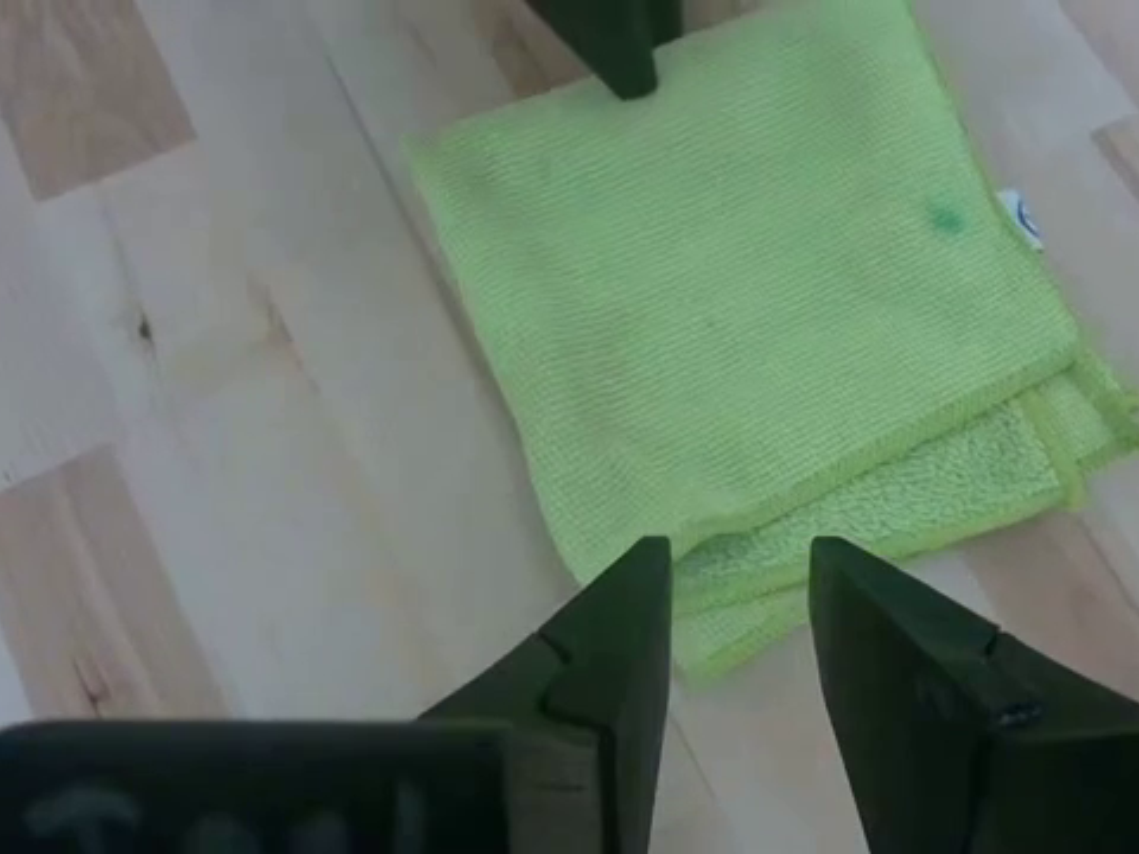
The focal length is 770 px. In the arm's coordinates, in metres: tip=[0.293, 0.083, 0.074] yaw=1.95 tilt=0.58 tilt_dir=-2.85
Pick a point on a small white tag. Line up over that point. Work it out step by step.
Small white tag: at (1009, 198)
Spot straight below the gripper: (692, 582)
Gap right in the picture ≈ 0.096 m
Gap up in the picture ≈ 0.114 m
Picture right, in the arm's axes = (cos(yaw), sin(yaw)) = (cos(1.95), sin(1.95)) = (-0.370, 0.929)
Picture up, in the arm's axes = (-sin(yaw), cos(yaw)) = (-0.929, -0.370)
Move = gap right × picture right + gap up × picture up = 0.096 × (-0.370, 0.929) + 0.114 × (-0.929, -0.370) = (-0.141, 0.047) m
Goal = tip + move = (0.293, 0.083) + (-0.141, 0.047) = (0.152, 0.130) m
Distance to move = √((-0.141)² + 0.047²) = 0.149 m
Lined up to begin with (within 0.02 m)? 0.149 ≥ 0.02, so no
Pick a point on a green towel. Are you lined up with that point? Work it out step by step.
Green towel: at (793, 366)
Spot straight below the gripper: (692, 582)
Gap right in the picture ≈ 0.027 m
Gap up in the picture ≈ 0.056 m
Picture right, in the arm's axes = (cos(yaw), sin(yaw)) = (cos(1.95), sin(1.95)) = (-0.370, 0.929)
Picture up, in the arm's axes = (-sin(yaw), cos(yaw)) = (-0.929, -0.370)
Move = gap right × picture right + gap up × picture up = 0.027 × (-0.370, 0.929) + 0.056 × (-0.929, -0.370) = (-0.062, 0.004) m
Goal = tip + move = (0.293, 0.083) + (-0.062, 0.004) = (0.231, 0.087) m
Distance to move = √((-0.062)² + 0.004²) = 0.062 m
Lined up (within 0.02 m)? 0.062 ≥ 0.02, so no
